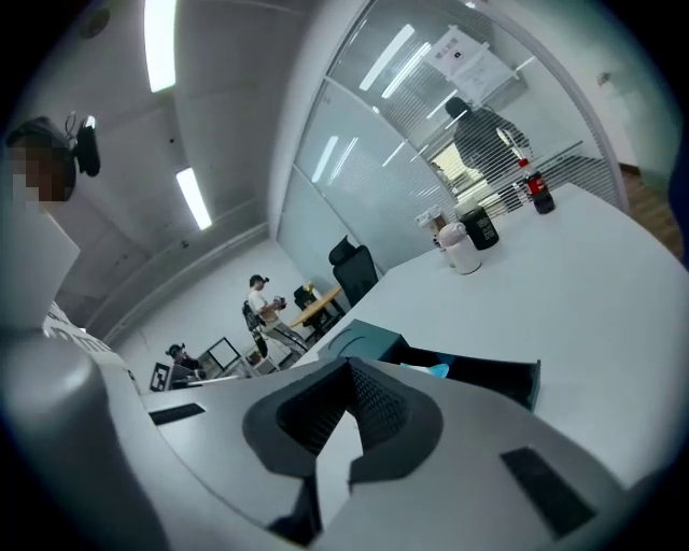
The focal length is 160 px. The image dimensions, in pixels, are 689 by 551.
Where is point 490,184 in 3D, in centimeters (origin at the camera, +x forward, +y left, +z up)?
(73.5, -87.0, 56.0)

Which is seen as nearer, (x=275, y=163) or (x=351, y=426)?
(x=351, y=426)

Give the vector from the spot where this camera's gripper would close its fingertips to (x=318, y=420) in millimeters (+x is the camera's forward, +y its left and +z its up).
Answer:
(-35, 10, -27)

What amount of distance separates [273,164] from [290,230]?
1.208 meters

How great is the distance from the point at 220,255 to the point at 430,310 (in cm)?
414.4

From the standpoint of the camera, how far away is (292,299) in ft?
11.895

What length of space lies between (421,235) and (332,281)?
1.897 m

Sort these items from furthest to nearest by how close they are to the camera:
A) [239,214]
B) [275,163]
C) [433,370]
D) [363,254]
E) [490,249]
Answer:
[239,214] → [275,163] → [363,254] → [490,249] → [433,370]

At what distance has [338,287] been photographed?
2.243 m

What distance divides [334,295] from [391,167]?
1.551 metres

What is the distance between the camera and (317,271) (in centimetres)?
309.9

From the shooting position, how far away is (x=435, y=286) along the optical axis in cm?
45.5

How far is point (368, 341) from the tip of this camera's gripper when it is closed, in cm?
21.4

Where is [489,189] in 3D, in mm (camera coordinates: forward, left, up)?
(758, -876, 534)

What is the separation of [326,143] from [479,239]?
1.631 m

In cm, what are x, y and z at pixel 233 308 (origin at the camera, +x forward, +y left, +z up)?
(309.9, 253.2, -72.2)

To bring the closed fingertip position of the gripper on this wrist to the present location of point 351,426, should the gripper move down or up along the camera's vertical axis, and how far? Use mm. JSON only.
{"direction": "down", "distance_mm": 204}

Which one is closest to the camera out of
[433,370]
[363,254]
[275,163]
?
[433,370]

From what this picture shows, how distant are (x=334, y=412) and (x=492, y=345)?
0.238 meters

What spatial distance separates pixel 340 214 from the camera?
1803 millimetres

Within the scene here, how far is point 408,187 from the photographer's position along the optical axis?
113.7cm

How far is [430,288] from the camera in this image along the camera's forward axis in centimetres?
47.1

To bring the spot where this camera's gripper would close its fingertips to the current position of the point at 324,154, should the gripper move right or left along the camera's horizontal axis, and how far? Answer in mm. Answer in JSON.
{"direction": "left", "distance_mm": 241}

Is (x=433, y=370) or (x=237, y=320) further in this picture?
(x=237, y=320)

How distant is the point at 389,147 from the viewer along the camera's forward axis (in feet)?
3.392

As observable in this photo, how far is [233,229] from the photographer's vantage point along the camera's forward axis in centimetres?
320.6

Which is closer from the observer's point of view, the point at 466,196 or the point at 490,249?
the point at 490,249
